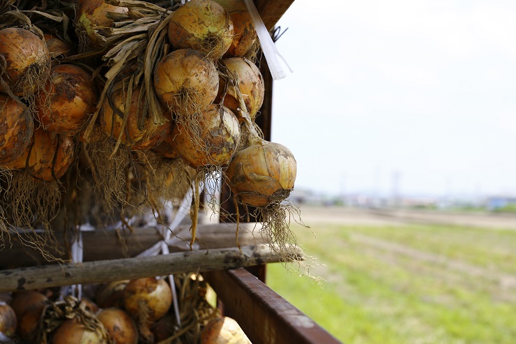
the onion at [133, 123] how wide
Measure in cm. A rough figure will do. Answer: approximately 8 cm
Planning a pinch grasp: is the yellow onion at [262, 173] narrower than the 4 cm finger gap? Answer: no
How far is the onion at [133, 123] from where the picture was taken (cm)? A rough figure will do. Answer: approximately 85 cm
